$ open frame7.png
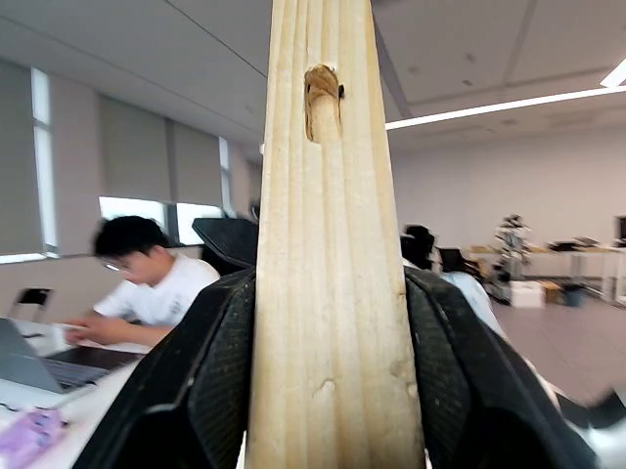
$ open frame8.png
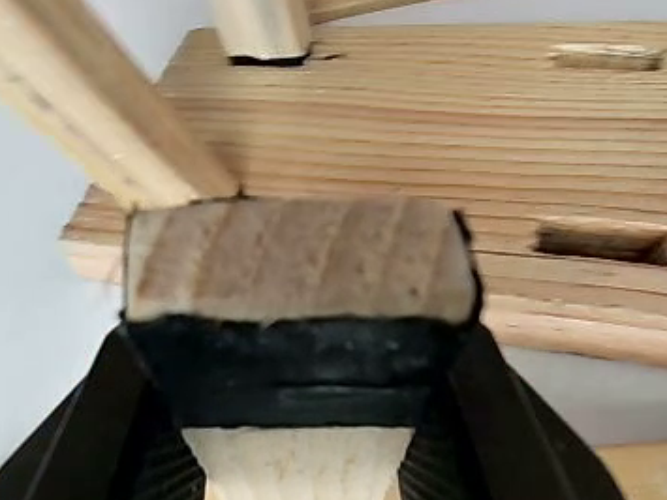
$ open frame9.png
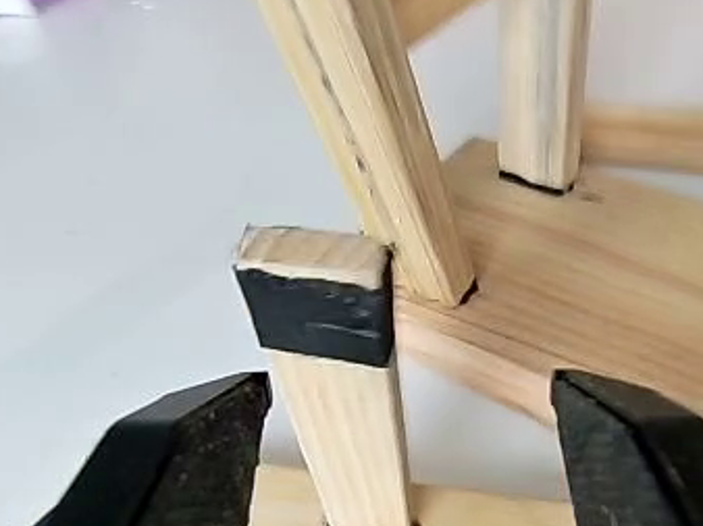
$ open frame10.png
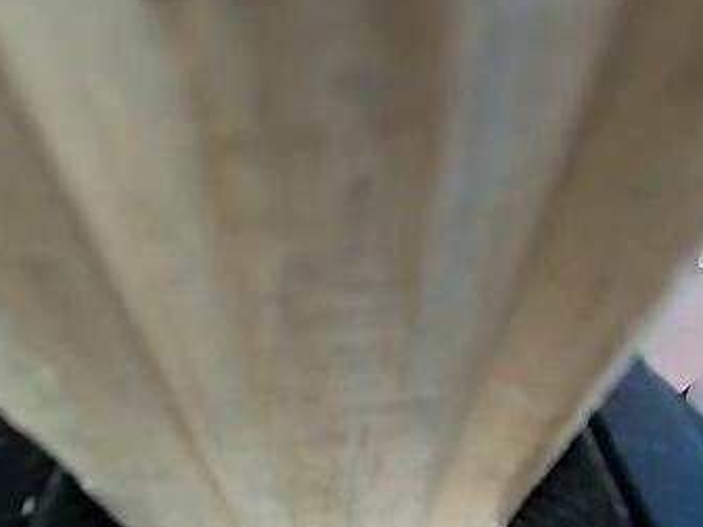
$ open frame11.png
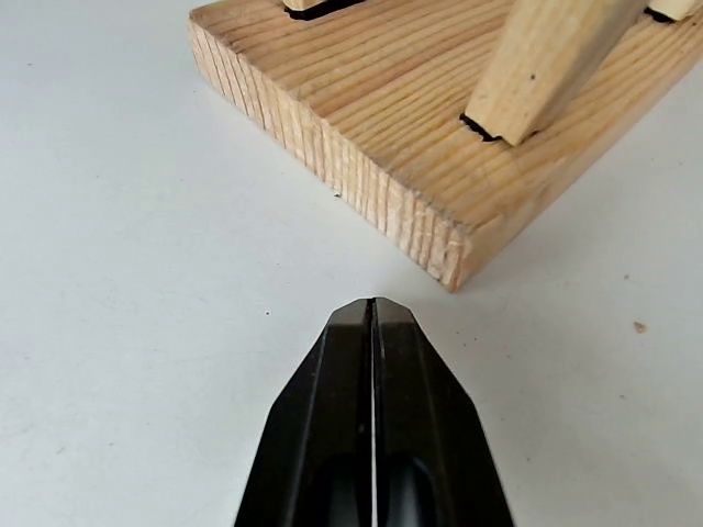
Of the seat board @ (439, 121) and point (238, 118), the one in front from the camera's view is the seat board @ (439, 121).
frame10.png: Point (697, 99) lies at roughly four centimetres from the camera.
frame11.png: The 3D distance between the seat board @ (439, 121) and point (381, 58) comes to four centimetres.
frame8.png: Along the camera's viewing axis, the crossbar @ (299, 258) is six centimetres out.
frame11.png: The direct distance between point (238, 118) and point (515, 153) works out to eleven centimetres.
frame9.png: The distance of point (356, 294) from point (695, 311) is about eighteen centimetres.
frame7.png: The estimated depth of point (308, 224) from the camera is eight centimetres.
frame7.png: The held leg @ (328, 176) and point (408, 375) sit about six centimetres from each other.
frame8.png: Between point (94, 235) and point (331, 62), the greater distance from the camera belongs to point (331, 62).
